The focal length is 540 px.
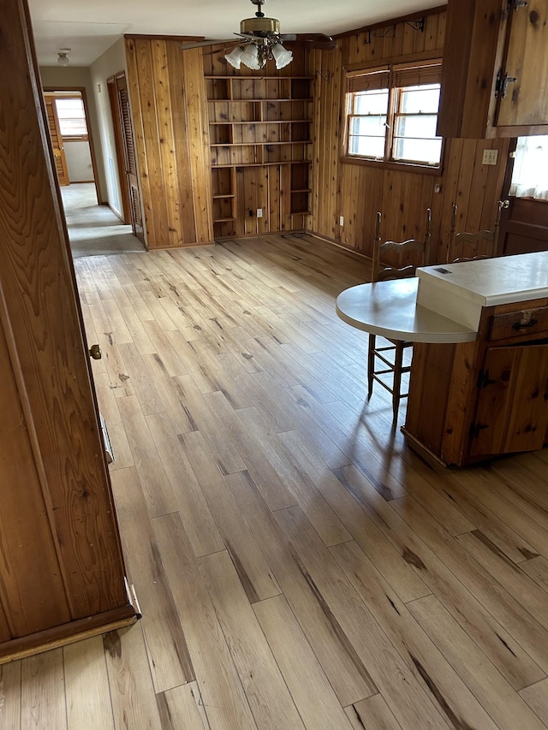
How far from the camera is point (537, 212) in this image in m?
3.87

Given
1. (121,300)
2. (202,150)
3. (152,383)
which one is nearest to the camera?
(152,383)

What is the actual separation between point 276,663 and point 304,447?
4.01 feet

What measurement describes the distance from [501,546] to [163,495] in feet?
4.74

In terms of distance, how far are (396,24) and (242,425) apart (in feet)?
14.3

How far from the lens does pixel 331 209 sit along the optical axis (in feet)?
22.9

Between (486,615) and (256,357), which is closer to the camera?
(486,615)

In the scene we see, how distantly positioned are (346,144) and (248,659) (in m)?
6.01

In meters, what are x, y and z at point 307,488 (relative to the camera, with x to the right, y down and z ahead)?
(0.16, 0.57, 2.49)

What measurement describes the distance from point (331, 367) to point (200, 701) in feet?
7.84

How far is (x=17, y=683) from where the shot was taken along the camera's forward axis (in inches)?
64.6

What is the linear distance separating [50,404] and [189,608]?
90 cm

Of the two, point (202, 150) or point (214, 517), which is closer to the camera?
point (214, 517)

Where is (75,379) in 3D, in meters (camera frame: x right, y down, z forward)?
(-0.56, 0.04, 1.51)

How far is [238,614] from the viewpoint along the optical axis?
6.11 feet

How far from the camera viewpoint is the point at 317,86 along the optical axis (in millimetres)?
6836

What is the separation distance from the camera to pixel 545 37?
1852 millimetres

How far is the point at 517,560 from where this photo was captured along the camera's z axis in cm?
206

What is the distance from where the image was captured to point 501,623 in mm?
1810

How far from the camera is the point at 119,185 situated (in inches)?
330

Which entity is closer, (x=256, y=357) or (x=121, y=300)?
(x=256, y=357)

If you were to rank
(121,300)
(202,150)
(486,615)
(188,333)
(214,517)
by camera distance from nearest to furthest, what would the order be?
(486,615) < (214,517) < (188,333) < (121,300) < (202,150)

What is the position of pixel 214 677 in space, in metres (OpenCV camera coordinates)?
(-0.18, 0.96, 1.65)
